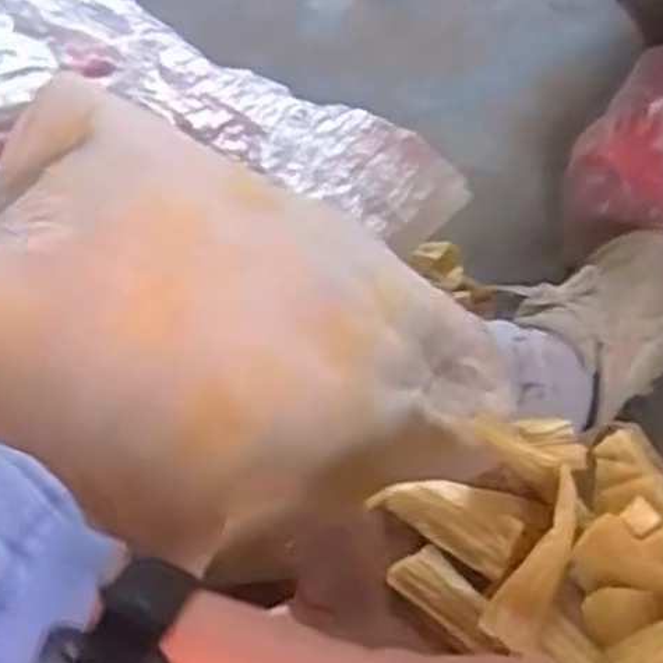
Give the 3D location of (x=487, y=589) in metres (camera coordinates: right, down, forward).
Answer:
(0.058, 0.096, 0.406)

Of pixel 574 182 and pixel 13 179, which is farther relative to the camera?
pixel 574 182

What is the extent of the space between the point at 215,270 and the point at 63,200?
64mm

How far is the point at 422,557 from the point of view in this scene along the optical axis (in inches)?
16.23

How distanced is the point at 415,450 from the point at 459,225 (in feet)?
1.372

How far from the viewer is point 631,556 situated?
0.405 m

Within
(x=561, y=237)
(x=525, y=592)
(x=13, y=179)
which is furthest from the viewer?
(x=561, y=237)

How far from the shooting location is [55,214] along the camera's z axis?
0.419m

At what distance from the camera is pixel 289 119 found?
85.5cm

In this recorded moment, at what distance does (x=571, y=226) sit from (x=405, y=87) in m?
0.227

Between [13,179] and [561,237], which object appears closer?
[13,179]

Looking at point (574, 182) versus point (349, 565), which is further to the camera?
point (574, 182)

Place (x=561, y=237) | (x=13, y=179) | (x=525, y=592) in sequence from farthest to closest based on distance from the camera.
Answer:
(x=561, y=237)
(x=13, y=179)
(x=525, y=592)

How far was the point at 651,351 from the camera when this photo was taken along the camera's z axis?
2.509 feet

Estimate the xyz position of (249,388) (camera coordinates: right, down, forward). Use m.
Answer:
(-0.031, 0.022, 0.424)

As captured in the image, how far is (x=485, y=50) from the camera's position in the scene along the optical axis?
1042 mm

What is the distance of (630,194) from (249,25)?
1.515ft

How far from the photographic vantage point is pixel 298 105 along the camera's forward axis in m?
0.870

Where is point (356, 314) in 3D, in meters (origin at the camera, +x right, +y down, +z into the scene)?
(0.011, -0.007, 0.473)

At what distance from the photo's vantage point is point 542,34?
3.434 ft

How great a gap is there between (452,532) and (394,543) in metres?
0.023

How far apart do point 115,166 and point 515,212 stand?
50.7cm

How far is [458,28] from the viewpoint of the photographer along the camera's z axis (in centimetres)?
105.9
